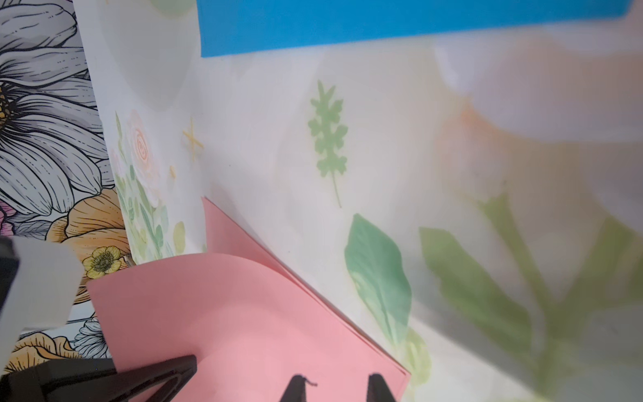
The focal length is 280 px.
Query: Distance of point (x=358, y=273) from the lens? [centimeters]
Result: It's about 12.1cm away.
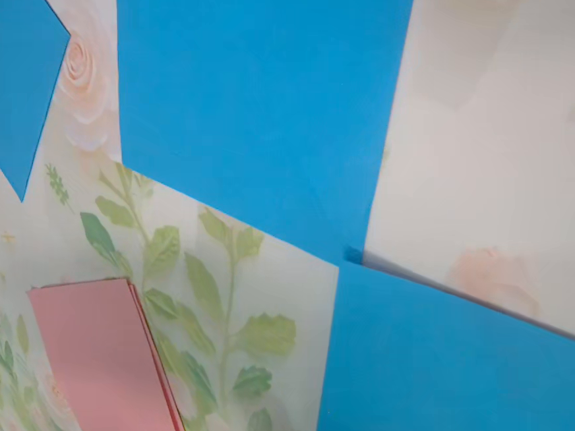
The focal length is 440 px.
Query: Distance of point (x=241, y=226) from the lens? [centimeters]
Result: It's about 27.6cm away.
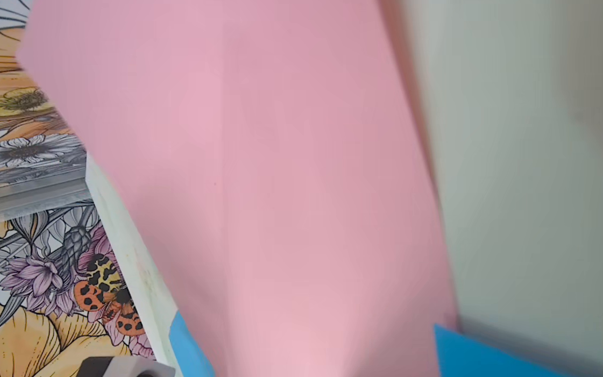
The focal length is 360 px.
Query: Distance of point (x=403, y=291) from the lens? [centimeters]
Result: It's about 6.8cm away.
